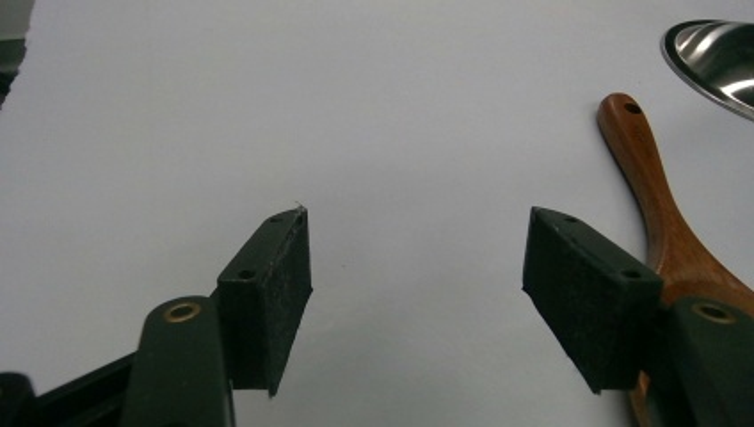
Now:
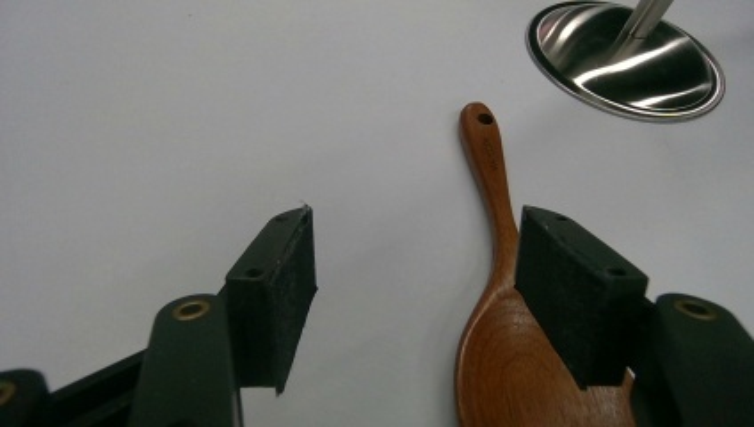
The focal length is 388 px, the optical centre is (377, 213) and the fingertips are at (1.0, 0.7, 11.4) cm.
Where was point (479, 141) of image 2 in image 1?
[628, 128]
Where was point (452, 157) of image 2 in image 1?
[591, 144]
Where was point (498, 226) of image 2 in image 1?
[660, 210]
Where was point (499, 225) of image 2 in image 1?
[661, 209]
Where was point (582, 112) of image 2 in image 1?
[732, 122]
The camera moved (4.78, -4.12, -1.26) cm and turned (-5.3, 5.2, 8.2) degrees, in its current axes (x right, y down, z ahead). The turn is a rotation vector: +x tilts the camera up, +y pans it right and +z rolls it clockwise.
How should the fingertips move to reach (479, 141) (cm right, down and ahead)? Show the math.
Same point in image 1: (628, 128)
Lens distortion: small
With the camera's turn undone = (628, 128) rotated by (5.3, -5.2, -8.2) degrees = (570, 63)
Disparity in x = 570 - 479 = 91 px
Pixels from centre = 570 - 377 = 193 px
Depth = (focal length · move right - pixels from centre · move ahead) / disparity = (388 · 4.78 - 193 · (-1.26)) / 91 = (1854.64 - (-243.18)) / 91 = 2097.82 / 91 = 23.1 cm
Right of the camera = (x - centre x) · depth / focal length = (479 - 377) · 23.1 / 388 = 6.1 cm
Down from the camera = (y - centre y) · depth / focal length = (141 - 213) · 23.1 / 388 = -4.3 cm
Offset = (right, down, depth) - fingertips = (6.1, -4.3, 23.1) - (1.0, 0.7, 11.4) = (5.1, -5.0, 11.7) cm
Would closing now pinch that exact spot? no
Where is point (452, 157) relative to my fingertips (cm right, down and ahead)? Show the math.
Same point in image 1: (591, 144)
Lens distortion: small
With the camera's turn undone = (591, 144) rotated by (5.3, -5.2, -8.2) degrees = (538, 83)
Disparity in x = 538 - 452 = 86 px
Pixels from centre = 538 - 377 = 161 px
Depth = (focal length · move right - pixels from centre · move ahead) / disparity = (388 · 4.78 - 161 · (-1.26)) / 86 = (1854.64 - (-202.86)) / 86 = 2057.5 / 86 = 23.9 cm
Right of the camera = (x - centre x) · depth / focal length = (452 - 377) · 23.9 / 388 = 4.6 cm
Down from the camera = (y - centre y) · depth / focal length = (157 - 213) · 23.9 / 388 = -3.4 cm
Offset = (right, down, depth) - fingertips = (4.6, -3.4, 23.9) - (1.0, 0.7, 11.4) = (3.6, -4.1, 12.5) cm
Would closing now pinch that exact spot? no
